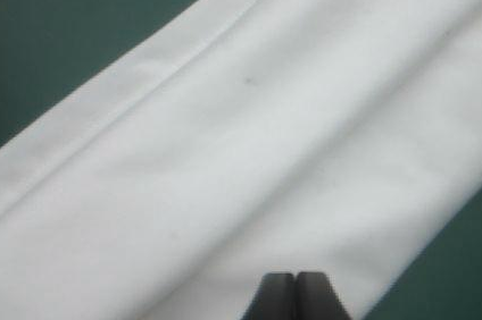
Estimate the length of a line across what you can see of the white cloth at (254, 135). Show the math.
Real size ≈ 13.4 cm
Edges: (169, 23), (378, 296)
Size in pixels = √((378 - 169)² + (296 - 23)²) = 344 px
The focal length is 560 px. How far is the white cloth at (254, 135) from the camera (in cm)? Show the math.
Depth = focal length × real size / size in pixels = 560 × 13.4 / 344 = 21.8 cm
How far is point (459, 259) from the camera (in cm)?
22.3
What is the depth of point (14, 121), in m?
0.21
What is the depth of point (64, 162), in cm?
20.3
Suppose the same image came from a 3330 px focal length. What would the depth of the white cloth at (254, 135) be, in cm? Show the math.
Depth = focal length × real size / size in pixels = 3330 × 13.4 / 344 = 129.7 cm
